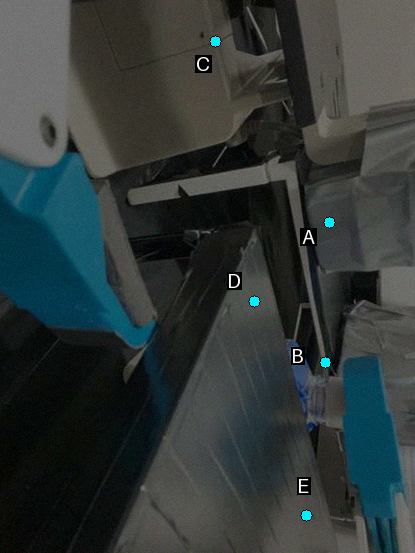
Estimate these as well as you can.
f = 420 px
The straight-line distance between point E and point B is sixteen centimetres.
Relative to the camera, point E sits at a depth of twenty-nine centimetres.
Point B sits forty-two centimetres from the camera.
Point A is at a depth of thirty-three centimetres.
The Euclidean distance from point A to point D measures fifteen centimetres.
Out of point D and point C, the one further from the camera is point C.
